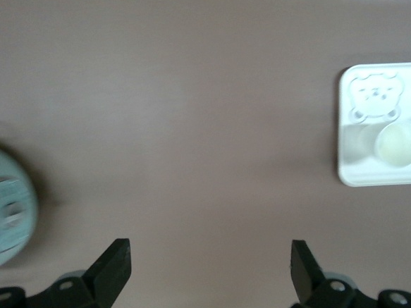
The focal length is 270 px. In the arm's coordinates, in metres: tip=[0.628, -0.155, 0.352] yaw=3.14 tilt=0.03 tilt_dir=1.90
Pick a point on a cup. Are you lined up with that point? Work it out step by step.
Cup: pixel (398, 145)
Where the gripper would land: (220, 162)
Offset right in the image ≈ 0.316 m
Offset up in the image ≈ 0.028 m
Image right, in the arm's axes = (cos(yaw), sin(yaw)) = (cos(3.14), sin(3.14)) = (-1.000, 0.002)
Image up, in the arm's axes = (-sin(yaw), cos(yaw)) = (-0.002, -1.000)
Move = offset right · image right + offset up · image up = 0.316 · (-1.000, 0.002) + 0.028 · (-0.002, -1.000) = (-0.316, -0.027) m
Goal = tip + move = (0.628, -0.155) + (-0.316, -0.027) = (0.312, -0.182) m
Distance to move = √((-0.316)² + (-0.027)²) = 0.317 m
Lined up (within 0.02 m)? 0.317 ≥ 0.02, so no
